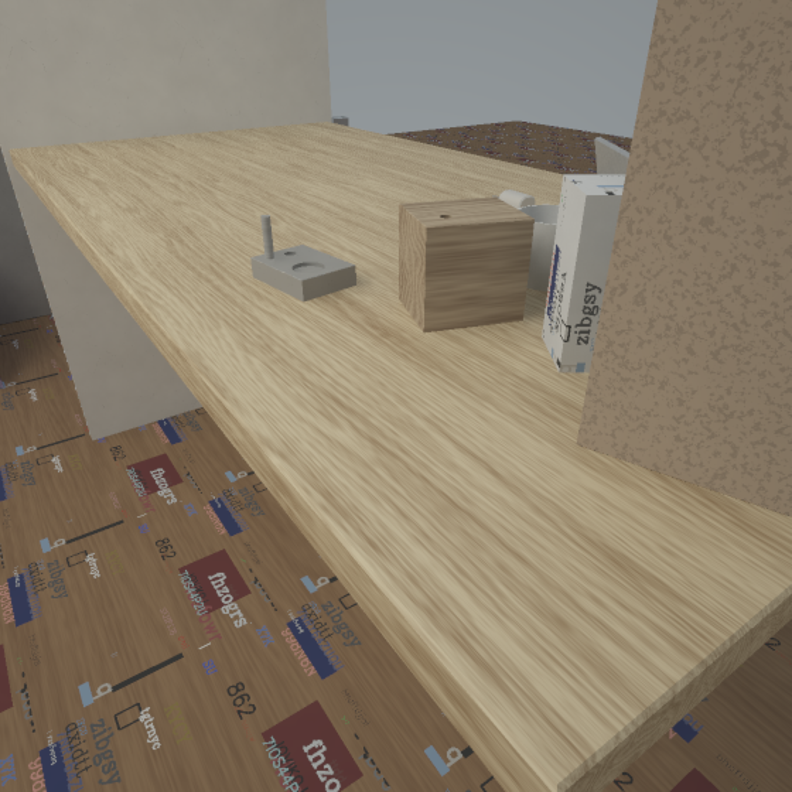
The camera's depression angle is 31 deg.
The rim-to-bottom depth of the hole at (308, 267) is 0.3 cm.
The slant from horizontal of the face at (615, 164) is 76 deg.
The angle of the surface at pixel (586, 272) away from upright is 0 deg.
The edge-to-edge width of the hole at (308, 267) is 2.7 cm.
